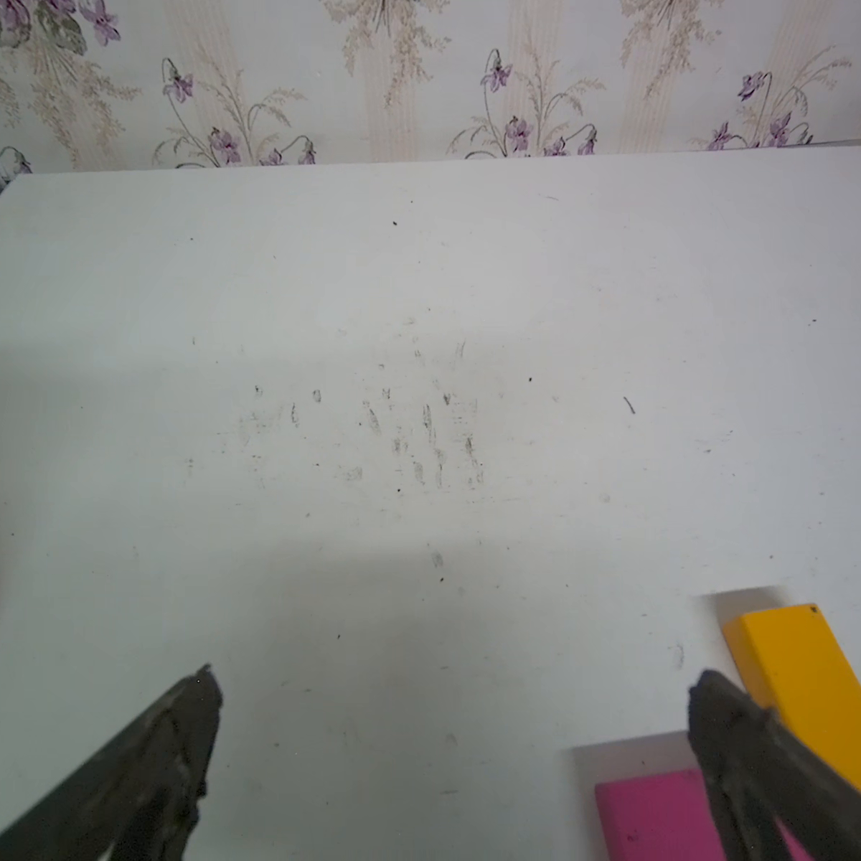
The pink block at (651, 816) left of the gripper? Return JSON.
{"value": false}

